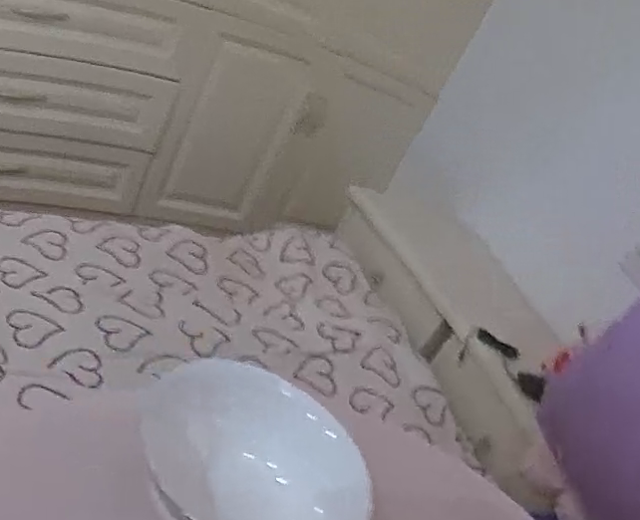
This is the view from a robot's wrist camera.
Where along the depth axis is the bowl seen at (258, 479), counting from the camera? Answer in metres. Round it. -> about 0.3 meters
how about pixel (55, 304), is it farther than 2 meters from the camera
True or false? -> false
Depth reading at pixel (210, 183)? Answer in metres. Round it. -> about 1.8 meters
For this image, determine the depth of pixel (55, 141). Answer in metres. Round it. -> about 1.5 meters
